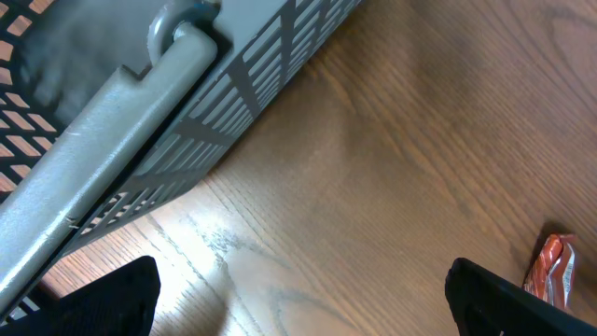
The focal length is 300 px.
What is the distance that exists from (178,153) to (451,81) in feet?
1.060

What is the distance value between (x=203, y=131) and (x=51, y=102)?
0.267 metres

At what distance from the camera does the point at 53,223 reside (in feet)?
0.334

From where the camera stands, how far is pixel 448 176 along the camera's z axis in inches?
13.87

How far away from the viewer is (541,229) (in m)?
0.353

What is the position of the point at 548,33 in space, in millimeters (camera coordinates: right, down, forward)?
(297, -162, 359)

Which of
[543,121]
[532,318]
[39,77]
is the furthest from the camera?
[543,121]

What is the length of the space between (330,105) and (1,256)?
302mm

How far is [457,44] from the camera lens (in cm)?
35.6

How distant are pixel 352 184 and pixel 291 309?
6.26 inches

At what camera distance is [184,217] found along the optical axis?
345mm

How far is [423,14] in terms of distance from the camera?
357 millimetres

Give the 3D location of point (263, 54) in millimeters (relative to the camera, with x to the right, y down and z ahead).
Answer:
(-19, -60, 158)

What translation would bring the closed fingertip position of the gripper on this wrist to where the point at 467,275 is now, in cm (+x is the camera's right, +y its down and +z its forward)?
(4.8, -0.3, -1.0)

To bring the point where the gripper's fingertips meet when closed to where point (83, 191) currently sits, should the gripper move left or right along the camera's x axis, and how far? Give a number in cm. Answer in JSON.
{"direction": "left", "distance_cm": 7.3}

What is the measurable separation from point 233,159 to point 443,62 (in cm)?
27.1

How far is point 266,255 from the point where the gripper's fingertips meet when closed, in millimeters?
262

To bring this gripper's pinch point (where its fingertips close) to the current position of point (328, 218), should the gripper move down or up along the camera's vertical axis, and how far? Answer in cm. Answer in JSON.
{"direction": "down", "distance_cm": 2.4}

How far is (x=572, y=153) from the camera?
0.356 metres

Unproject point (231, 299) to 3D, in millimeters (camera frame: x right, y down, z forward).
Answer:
(-78, 149, 344)

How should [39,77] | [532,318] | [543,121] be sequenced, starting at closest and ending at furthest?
[532,318]
[39,77]
[543,121]

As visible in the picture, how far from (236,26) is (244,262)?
283 millimetres

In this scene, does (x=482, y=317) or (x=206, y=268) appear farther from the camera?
(x=206, y=268)

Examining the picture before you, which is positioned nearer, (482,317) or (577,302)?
(482,317)

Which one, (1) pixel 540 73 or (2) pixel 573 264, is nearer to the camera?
(2) pixel 573 264

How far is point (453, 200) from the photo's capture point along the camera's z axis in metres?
0.352

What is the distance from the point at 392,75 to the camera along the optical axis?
0.354m
